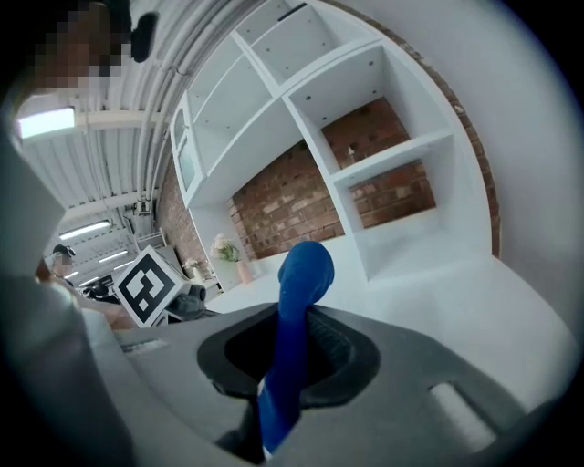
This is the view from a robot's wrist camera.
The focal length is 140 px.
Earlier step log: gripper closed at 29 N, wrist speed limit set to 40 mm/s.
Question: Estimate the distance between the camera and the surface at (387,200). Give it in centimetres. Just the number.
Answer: 46.6

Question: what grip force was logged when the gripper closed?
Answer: 29 N

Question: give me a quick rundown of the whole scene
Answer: A gripper is holding a blue item in front of a white shelving unit with exposed brick behind some of its openings. There are flowers on the white surface to the left and a black and white square marker near the gripper. Further back is a room with a white ribbed ceiling, exposed pipes and strip lights.

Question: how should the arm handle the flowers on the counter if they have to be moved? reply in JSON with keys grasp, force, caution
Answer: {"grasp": "around the body of the vase, not the blooms", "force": "light", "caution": "keep it upright and don't knock the petals on the shelves"}

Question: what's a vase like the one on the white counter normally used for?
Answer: It's normally used to hold and display flowers.

